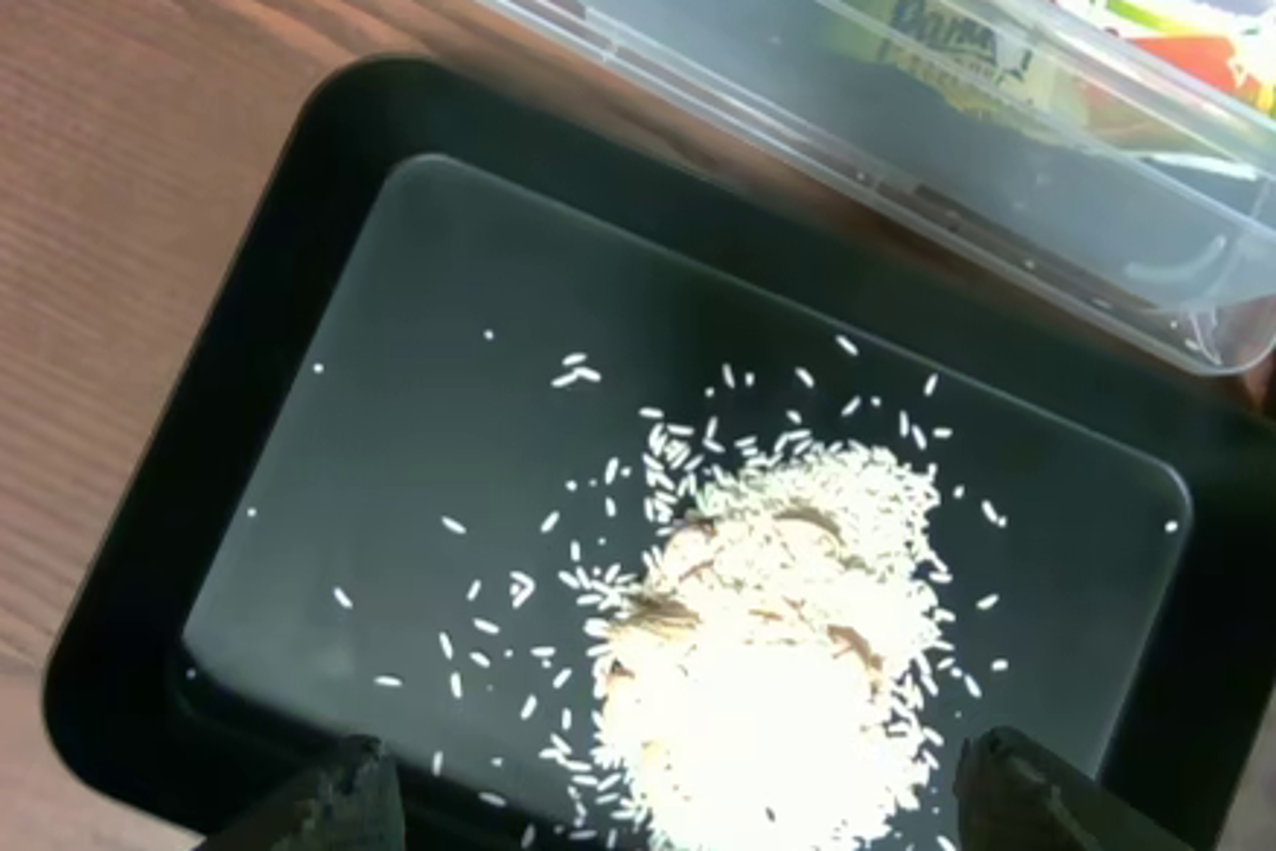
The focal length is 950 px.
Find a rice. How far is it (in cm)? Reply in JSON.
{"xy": [753, 683], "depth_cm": 25.6}
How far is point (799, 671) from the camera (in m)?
0.257
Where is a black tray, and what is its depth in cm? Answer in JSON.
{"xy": [406, 359], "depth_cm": 25.9}
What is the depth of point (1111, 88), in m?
0.175
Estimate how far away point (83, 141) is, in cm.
26.1
